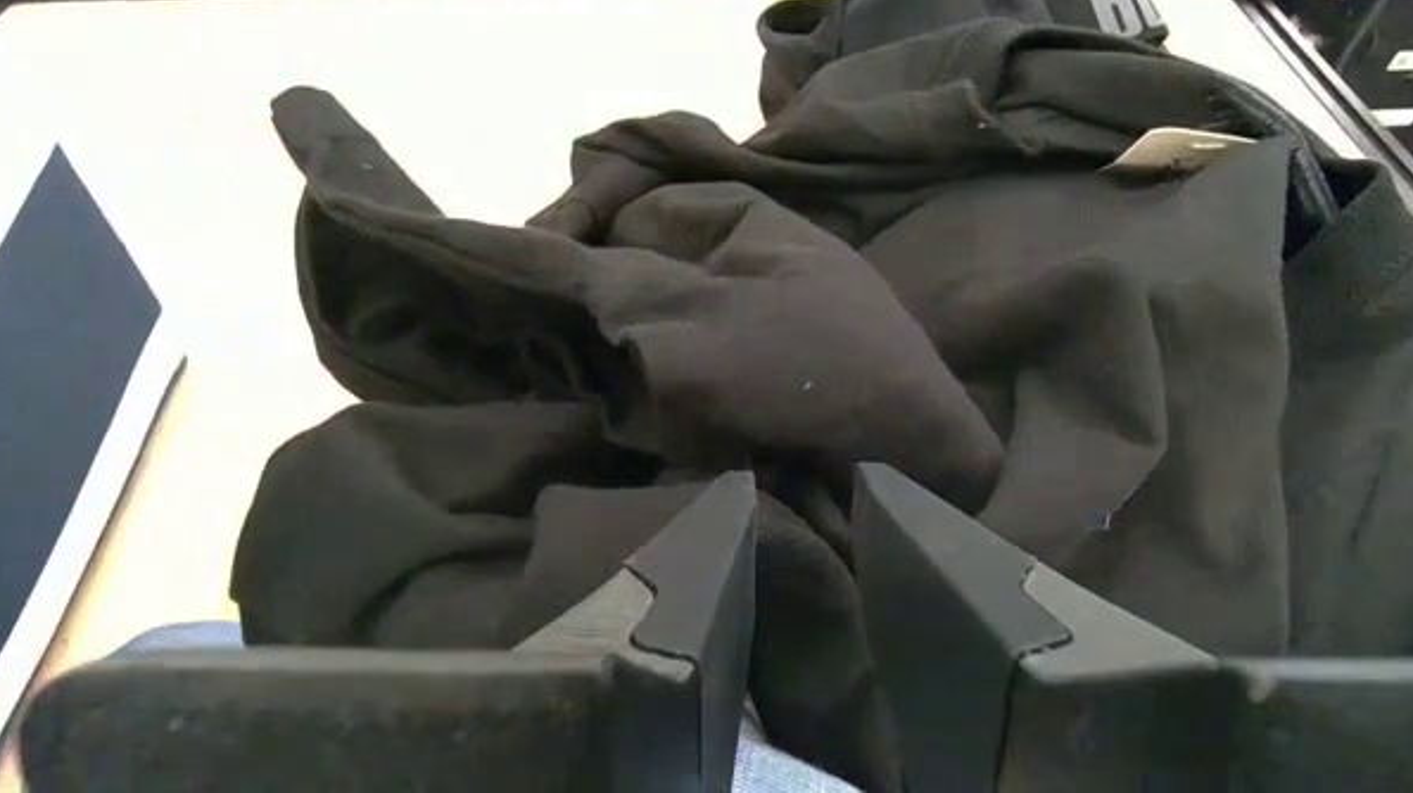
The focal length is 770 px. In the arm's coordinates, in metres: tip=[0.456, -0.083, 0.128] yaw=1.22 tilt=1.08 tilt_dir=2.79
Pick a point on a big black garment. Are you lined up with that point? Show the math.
Big black garment: at (782, 345)
Where the gripper would land, going straight down: (801, 603)
Error right in the picture ≈ -0.002 m
Error up in the picture ≈ 0.035 m
Picture right, in the arm's axes = (cos(yaw), sin(yaw)) = (cos(1.22), sin(1.22)) = (0.344, 0.939)
Picture up, in the arm's axes = (-sin(yaw), cos(yaw)) = (-0.939, 0.344)
Move = error right × picture right + error up × picture up = -0.002 × (0.344, 0.939) + 0.035 × (-0.939, 0.344) = (-0.034, 0.010) m
New position = tip + move = (0.456, -0.083) + (-0.034, 0.010) = (0.422, -0.073) m
Distance to move = √((-0.034)² + 0.010²) = 0.035 m
Lined up (within 0.02 m)? 0.035 ≥ 0.02, so no
